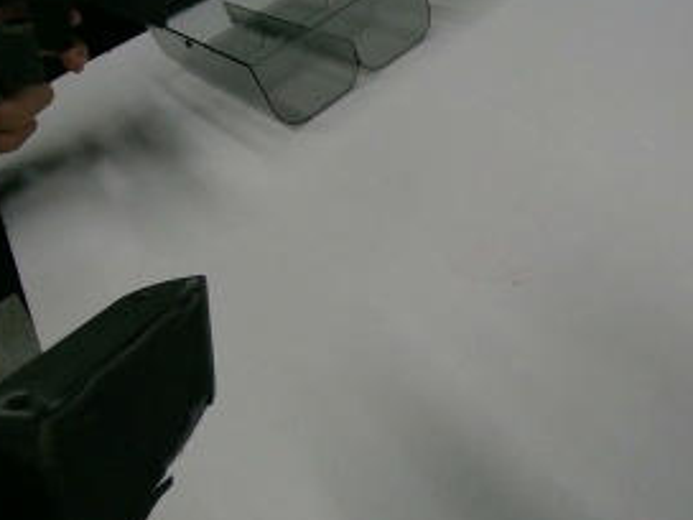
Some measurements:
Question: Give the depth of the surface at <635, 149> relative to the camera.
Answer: Around 21.5 centimetres

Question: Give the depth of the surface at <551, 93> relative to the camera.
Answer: Around 26.2 centimetres

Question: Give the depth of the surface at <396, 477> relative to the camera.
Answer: Around 16.6 centimetres

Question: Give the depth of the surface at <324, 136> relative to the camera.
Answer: Around 31.2 centimetres

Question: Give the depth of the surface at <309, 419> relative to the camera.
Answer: Around 19.2 centimetres

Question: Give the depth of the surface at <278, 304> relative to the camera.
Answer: Around 23.5 centimetres

